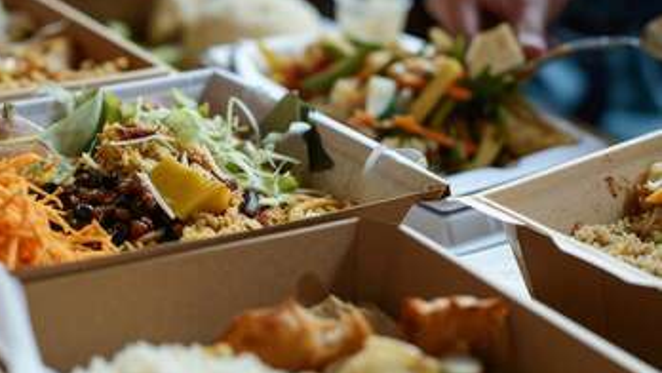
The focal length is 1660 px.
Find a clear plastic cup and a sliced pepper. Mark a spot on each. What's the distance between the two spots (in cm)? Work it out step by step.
Clear plastic cup: pixel (371, 10), depth ≈ 103.9 cm
Sliced pepper: pixel (189, 189), depth ≈ 71.0 cm
Offset in the image plane ≈ 15.1 cm
Depth offset = 103.9 − 71.0 = 32.9 cm
Total distance = √(offset in the image plane² + depth offset²) = √(15.1² + 32.9²) = 36.2 cm
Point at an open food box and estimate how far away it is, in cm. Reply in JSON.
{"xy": [465, 183], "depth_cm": 82.9}
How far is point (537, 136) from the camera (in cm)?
90.2
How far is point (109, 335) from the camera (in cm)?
63.6
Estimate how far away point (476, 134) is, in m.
0.903
